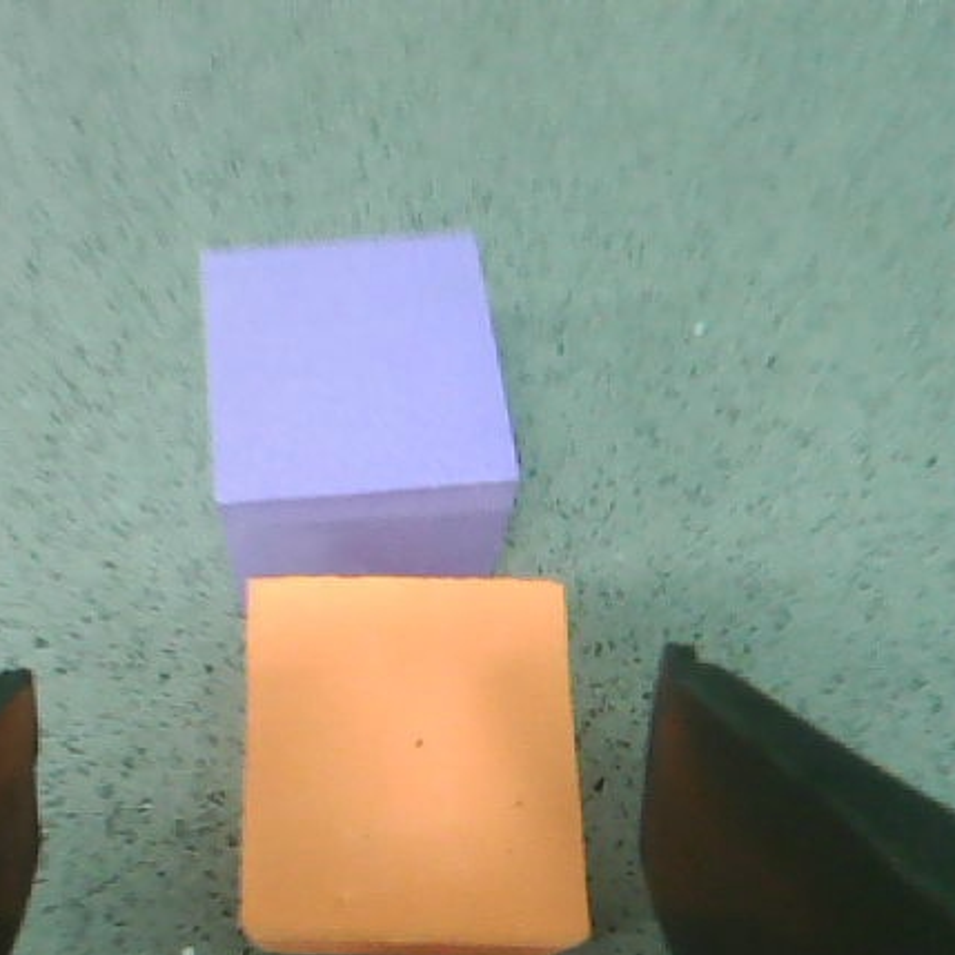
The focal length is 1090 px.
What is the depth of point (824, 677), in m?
0.26
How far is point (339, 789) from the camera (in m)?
0.19
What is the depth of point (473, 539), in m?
0.24
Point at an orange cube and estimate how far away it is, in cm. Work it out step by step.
Position in the image: (410, 746)
Edge pixels: (248, 768), (575, 768)
Size in pixels = 575 - 248 = 327 px
Actual size ≈ 5.7 cm
Depth = focal length × actual size / size in pixels = 1090 × 5.7 / 327 = 19.0 cm
